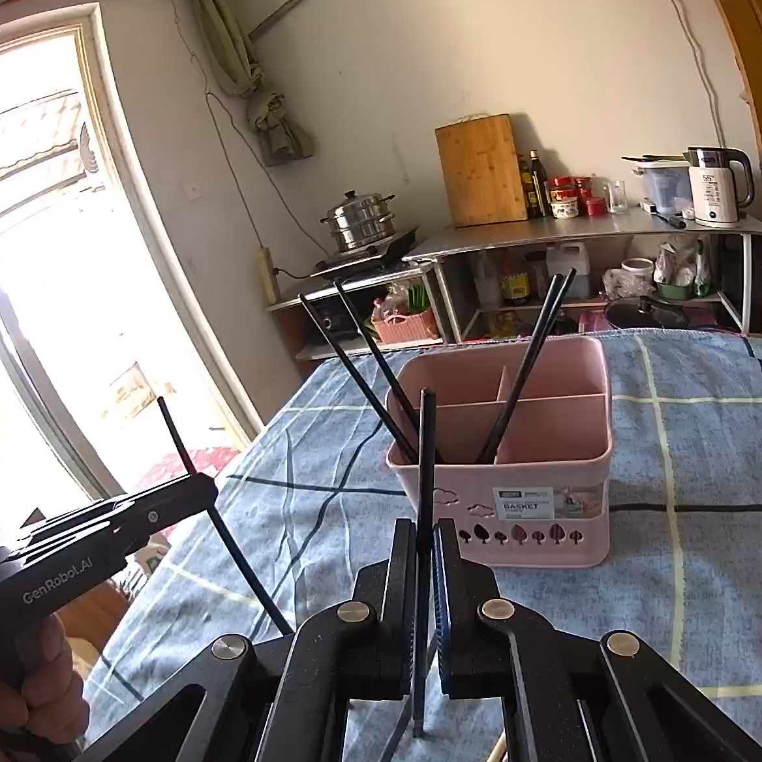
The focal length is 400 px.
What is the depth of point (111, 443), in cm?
299.5
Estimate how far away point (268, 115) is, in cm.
125.0
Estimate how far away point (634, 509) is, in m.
0.294
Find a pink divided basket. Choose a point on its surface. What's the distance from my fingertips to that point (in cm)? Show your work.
Where the fingertips would meet: at (423, 541), depth ~ 12.9 cm
Pink divided basket: at (553, 509), depth ~ 24.9 cm
Forward = object depth - fingertip depth = 24.9 - 12.9 = 12.0 cm
Right of the fingertips ~ 8.6 cm
Down from the fingertips ~ 1.5 cm
Distance = sqrt(forward**2 + right**2 + down**2) = sqrt(12.0**2 + 8.6**2 + 1.5**2) = 14.8 cm
